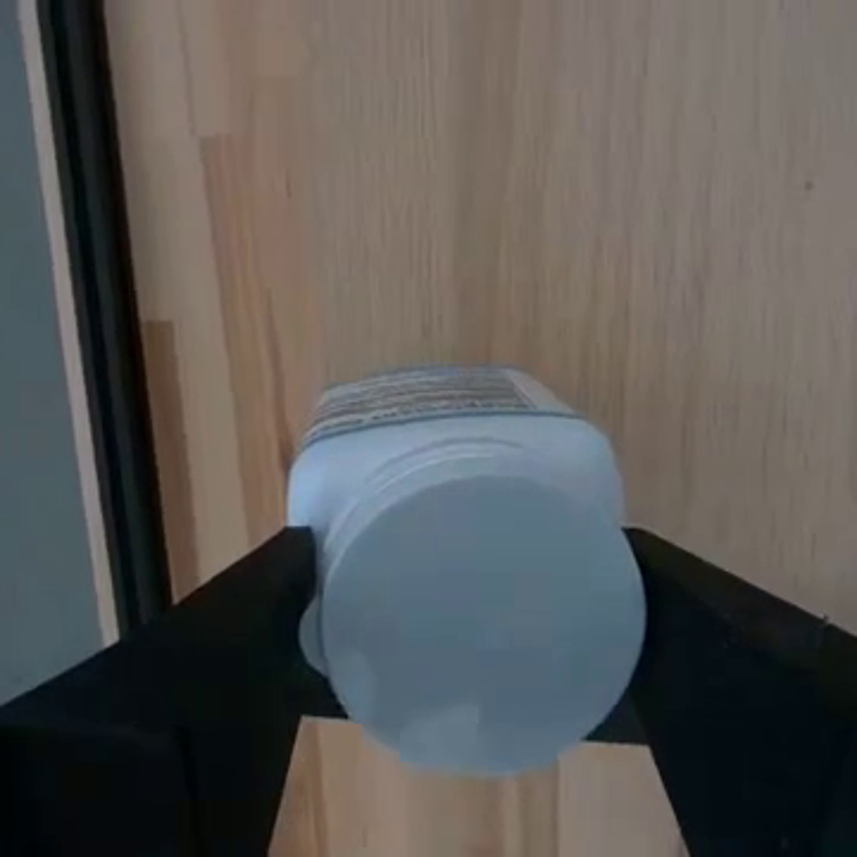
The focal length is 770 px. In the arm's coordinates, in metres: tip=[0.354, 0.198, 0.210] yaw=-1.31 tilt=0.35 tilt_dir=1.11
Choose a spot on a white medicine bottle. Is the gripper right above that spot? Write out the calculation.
White medicine bottle: at (460, 598)
Where the gripper would land: (476, 570)
Error right in the picture ≈ 0.003 m
Error up in the picture ≈ 0.002 m
Picture right, in the arm's axes = (cos(yaw), sin(yaw)) = (cos(-1.31), sin(-1.31)) = (0.258, -0.966)
Picture up, in the arm's axes = (-sin(yaw), cos(yaw)) = (0.966, 0.258)
Move = error right × picture right + error up × picture up = 0.003 × (0.258, -0.966) + 0.002 × (0.966, 0.258) = (0.003, -0.002) m
Goal = tip + move = (0.354, 0.198) + (0.003, -0.002) = (0.357, 0.196) m
Length of the move = √(0.003² + (-0.002)²) = 0.004 m
Lined up (within 0.02 m)? 0.004 < 0.02, so yes
